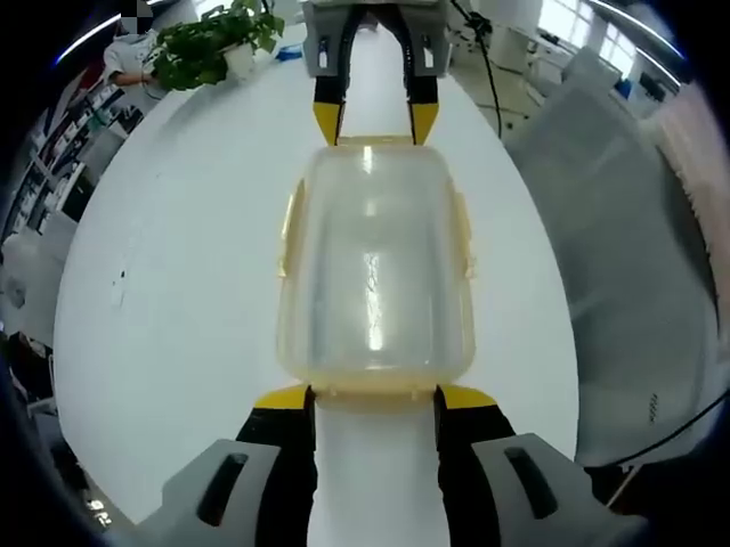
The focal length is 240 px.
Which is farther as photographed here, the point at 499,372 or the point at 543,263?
the point at 543,263

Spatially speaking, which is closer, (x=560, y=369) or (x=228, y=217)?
(x=560, y=369)

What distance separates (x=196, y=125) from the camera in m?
0.349

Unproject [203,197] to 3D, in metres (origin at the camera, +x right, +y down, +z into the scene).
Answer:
(-0.227, -0.102, 0.255)

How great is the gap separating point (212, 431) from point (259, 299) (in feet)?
0.470

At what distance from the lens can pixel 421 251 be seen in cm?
18.4

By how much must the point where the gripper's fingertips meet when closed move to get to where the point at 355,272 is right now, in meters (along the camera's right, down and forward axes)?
(-0.010, -0.051, 0.056)

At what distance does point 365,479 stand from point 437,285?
0.556 feet

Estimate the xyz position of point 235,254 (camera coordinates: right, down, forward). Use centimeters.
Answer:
(-14.1, -2.0, 22.0)

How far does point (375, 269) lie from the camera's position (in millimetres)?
180

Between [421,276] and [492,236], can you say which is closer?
[421,276]

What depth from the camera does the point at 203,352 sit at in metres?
0.183

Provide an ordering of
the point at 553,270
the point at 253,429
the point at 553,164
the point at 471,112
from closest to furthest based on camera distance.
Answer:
the point at 253,429 < the point at 553,270 < the point at 553,164 < the point at 471,112

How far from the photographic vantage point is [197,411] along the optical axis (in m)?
0.160

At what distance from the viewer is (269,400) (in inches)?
3.37

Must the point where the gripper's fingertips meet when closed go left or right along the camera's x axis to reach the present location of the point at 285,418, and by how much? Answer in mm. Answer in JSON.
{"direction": "left", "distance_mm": 30}

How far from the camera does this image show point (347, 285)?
178mm

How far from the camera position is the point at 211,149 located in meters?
0.298

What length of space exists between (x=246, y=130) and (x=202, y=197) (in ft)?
0.476

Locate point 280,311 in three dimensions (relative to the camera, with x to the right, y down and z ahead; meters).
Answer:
(-0.073, 0.030, 0.179)

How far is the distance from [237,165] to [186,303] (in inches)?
7.68

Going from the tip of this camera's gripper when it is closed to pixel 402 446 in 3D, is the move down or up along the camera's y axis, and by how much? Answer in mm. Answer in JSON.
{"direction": "down", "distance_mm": 85}

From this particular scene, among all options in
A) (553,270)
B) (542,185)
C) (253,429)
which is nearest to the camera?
(253,429)

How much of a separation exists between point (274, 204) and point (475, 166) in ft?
0.786

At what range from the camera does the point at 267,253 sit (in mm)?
219

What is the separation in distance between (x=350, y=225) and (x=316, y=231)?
0.028 metres

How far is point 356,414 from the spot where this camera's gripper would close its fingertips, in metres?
0.072
